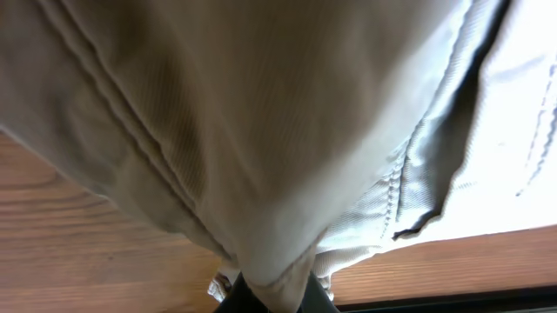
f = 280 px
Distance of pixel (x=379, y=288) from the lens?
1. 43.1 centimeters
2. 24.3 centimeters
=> 2.
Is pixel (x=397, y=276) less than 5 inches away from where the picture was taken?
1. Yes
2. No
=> 2.
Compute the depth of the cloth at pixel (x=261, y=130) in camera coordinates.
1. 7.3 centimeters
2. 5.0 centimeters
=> 1.
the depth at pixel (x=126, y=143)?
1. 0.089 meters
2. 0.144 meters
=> 1.
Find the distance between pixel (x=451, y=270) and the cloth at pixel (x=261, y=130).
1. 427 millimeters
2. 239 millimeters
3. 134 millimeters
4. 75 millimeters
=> 2.
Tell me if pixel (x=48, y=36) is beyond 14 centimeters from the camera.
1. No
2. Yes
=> 1.
